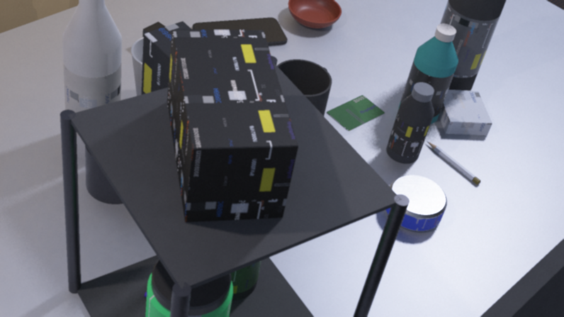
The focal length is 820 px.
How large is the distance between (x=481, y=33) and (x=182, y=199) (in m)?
0.75

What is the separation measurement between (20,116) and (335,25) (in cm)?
59.8

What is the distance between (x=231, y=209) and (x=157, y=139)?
0.411 ft

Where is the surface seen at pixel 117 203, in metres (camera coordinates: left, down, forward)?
(0.224, 0.061, 1.120)

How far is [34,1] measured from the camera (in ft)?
4.96

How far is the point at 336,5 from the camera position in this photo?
1.52 metres

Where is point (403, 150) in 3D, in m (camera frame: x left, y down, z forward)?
(-0.184, -0.013, 1.249)

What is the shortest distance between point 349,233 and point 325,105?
19.7 centimetres

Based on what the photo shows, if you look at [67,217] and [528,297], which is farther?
[67,217]

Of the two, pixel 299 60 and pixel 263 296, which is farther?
pixel 299 60

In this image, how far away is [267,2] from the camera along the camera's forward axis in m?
1.54

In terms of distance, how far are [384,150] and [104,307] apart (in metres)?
0.51

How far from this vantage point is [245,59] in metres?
0.78

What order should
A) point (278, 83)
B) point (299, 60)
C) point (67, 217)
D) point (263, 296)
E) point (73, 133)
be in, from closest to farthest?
point (278, 83)
point (73, 133)
point (67, 217)
point (263, 296)
point (299, 60)

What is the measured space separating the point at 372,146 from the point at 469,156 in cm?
15.7

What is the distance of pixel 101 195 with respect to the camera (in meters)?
1.11

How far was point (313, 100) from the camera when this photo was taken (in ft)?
3.87

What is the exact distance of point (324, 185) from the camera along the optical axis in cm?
79.9

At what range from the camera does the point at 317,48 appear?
4.769ft

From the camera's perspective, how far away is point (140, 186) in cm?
76.3

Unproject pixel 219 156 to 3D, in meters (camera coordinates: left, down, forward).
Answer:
(0.052, -0.001, 0.689)

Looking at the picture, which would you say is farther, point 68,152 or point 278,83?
point 68,152

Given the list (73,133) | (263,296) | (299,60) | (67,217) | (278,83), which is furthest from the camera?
(299,60)
